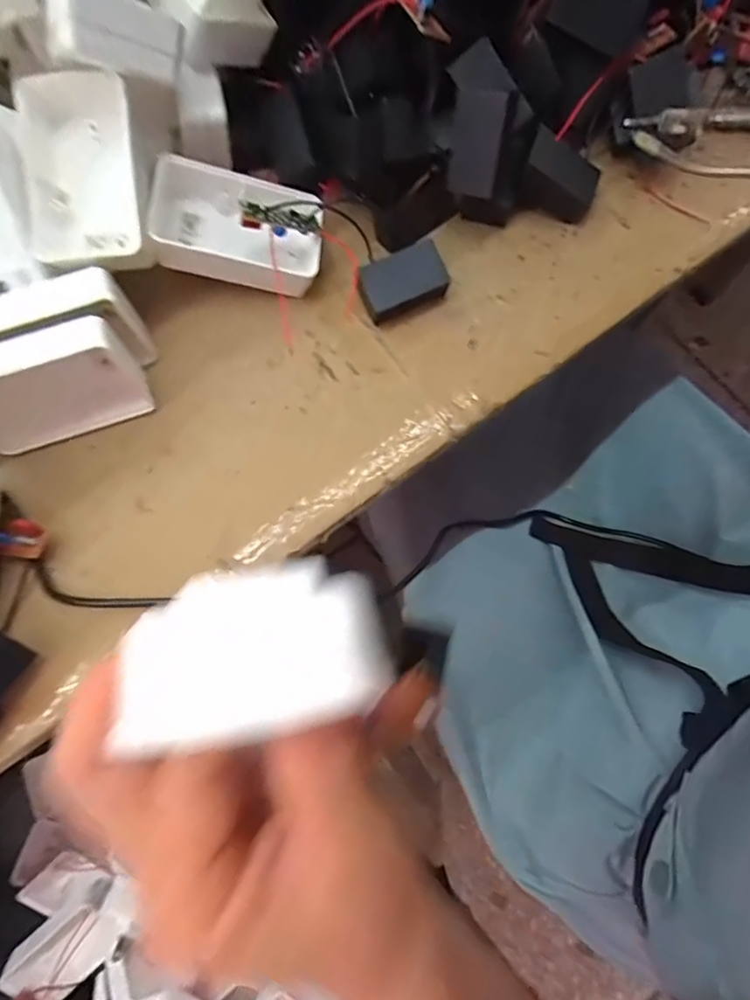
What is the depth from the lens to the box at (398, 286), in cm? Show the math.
Edge pixels: (361, 300), (444, 264)
Real size across the line of sight ~ 5.3 cm
Apparent size = sqrt((444 - 361)**2 + (300 - 264)**2) = 90 px
Focal length ~ 520 px
Distance = focal length * real size / apparent size = 520 * 5.3 / 90 = 30.6 cm
